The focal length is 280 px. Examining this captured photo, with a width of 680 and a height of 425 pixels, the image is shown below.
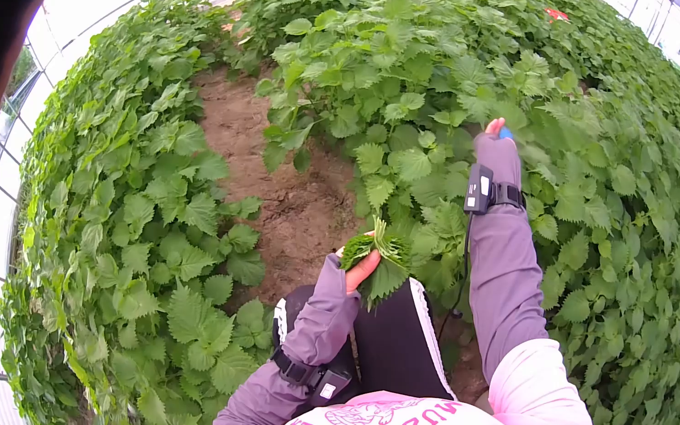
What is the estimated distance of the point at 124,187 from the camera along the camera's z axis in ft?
1.974

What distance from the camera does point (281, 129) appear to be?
80.2 cm

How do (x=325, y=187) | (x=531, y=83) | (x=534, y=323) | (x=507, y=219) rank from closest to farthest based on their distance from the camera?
1. (x=534, y=323)
2. (x=507, y=219)
3. (x=531, y=83)
4. (x=325, y=187)

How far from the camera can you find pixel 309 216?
3.145 feet

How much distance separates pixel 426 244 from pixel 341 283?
8.43 inches

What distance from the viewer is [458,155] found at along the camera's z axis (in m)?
0.601

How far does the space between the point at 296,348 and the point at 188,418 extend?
269mm

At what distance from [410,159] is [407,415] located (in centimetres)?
42.9

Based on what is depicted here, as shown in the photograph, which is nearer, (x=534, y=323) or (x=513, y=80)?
(x=534, y=323)

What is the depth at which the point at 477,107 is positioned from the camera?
50.5 centimetres

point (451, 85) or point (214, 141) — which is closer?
point (451, 85)

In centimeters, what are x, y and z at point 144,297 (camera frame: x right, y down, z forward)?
(-33.2, 14.3, 37.8)

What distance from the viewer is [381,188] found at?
0.628m

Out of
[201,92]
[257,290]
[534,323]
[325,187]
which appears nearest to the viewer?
[534,323]

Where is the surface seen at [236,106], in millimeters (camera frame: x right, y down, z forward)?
(-471, -483, 1156)

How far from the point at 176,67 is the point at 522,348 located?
47.49 inches

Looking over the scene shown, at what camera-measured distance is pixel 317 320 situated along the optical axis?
1.061 feet

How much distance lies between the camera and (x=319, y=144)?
1.026m

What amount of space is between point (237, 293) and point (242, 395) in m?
0.569

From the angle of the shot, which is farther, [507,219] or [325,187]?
[325,187]

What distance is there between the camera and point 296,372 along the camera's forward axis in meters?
0.315

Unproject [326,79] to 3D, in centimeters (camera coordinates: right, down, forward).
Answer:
(-3.0, -29.7, 57.7)

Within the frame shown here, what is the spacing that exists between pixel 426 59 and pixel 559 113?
1.046 feet
